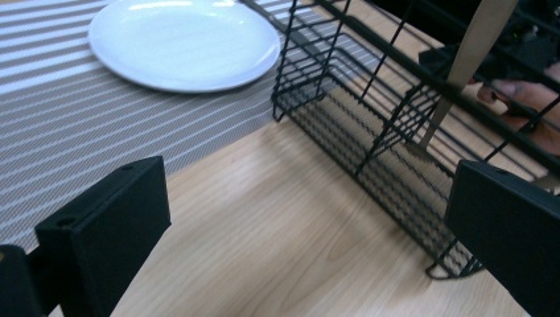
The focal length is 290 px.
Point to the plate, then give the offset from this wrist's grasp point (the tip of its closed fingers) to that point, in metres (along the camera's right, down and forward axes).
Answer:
(184, 42), offset (-0.120, -0.141, 0.215)

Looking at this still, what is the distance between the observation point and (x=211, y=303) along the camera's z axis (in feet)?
0.581

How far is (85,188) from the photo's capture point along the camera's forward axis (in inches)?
8.09

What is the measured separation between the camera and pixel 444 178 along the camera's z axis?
28.3 centimetres

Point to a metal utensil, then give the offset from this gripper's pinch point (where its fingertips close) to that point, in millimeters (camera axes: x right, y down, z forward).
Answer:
(465, 62), offset (77, -52, 19)

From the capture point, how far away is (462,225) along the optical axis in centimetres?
8.0

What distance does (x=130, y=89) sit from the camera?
27.4 cm

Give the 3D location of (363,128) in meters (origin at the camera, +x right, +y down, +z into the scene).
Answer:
(0.089, -0.032, 0.305)

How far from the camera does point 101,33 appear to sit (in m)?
0.293

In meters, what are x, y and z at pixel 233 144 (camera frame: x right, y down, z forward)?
(-0.042, -0.013, 0.257)

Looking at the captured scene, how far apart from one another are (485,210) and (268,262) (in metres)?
0.152

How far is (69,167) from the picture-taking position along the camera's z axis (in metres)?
0.214

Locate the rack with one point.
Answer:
(369, 105)

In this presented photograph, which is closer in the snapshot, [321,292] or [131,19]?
[321,292]

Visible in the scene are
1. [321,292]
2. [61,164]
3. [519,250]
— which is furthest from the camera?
[61,164]

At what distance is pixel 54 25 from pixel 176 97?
17.3 cm

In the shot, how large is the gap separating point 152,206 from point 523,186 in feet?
0.303

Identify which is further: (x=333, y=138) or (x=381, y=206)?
(x=333, y=138)

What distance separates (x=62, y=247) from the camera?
5.3 cm
